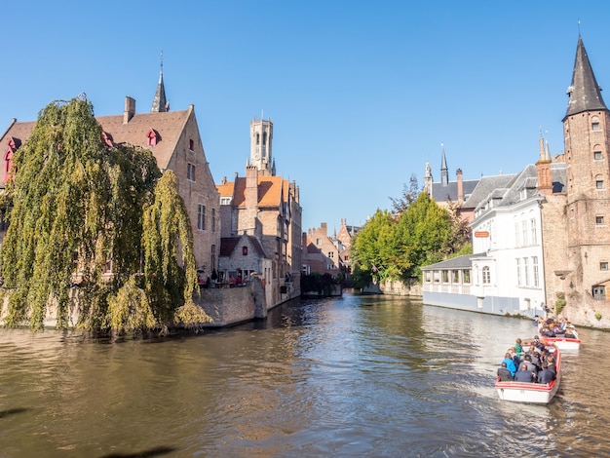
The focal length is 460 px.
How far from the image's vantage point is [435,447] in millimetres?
9570

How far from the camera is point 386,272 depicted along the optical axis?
58094 millimetres

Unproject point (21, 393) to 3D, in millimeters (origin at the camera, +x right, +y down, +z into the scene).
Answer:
(-8121, 4711, 13188)

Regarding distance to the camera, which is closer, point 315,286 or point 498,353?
point 498,353

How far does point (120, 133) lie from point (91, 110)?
1378 cm

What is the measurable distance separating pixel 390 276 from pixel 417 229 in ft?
24.2

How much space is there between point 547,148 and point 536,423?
120 ft

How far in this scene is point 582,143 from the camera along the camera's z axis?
1056 inches

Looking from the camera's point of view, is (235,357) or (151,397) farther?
(235,357)

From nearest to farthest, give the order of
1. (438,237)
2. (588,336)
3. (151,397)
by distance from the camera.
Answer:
(151,397) < (588,336) < (438,237)

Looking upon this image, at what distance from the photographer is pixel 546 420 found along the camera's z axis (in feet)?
36.7

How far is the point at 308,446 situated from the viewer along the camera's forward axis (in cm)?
962

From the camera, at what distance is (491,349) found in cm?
2000

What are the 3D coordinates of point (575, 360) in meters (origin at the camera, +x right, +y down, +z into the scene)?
(10.27, 4.98, 17.45)

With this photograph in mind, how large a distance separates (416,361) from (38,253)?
15084mm

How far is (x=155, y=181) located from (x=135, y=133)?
11.1 m

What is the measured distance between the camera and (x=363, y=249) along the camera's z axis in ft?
207

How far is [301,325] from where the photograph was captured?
2845 cm

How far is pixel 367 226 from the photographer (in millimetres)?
64500

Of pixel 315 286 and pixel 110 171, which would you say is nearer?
pixel 110 171

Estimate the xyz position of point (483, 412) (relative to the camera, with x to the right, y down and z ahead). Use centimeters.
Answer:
(454, 467, 1168)

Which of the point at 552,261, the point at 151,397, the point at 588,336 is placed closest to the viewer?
the point at 151,397

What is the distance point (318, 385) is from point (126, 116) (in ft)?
88.8
